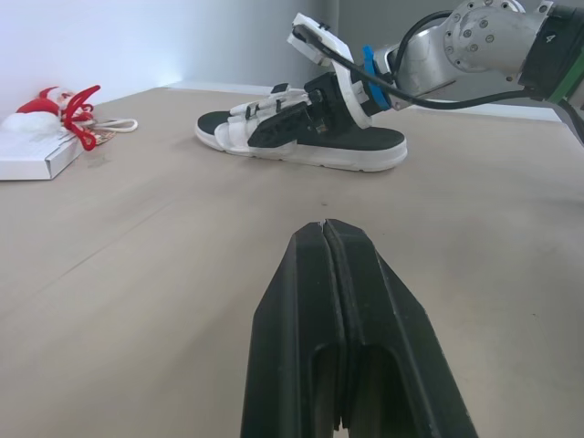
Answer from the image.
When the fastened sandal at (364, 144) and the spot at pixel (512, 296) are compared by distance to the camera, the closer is the spot at pixel (512, 296).
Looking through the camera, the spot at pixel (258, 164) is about 0.388 meters away.
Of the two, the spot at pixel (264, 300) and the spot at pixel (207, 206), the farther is the spot at pixel (207, 206).
